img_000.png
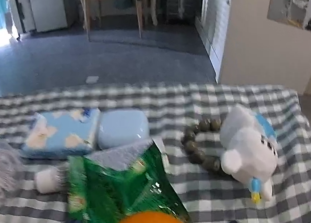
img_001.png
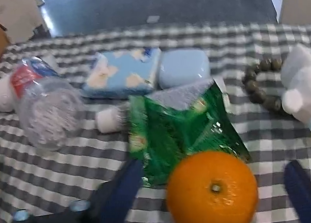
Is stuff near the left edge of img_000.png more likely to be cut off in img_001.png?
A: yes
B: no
B
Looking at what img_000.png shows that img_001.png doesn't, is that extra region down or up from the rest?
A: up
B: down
A
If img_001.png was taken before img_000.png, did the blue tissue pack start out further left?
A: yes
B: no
B
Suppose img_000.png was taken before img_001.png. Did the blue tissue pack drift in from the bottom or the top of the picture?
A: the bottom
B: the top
A
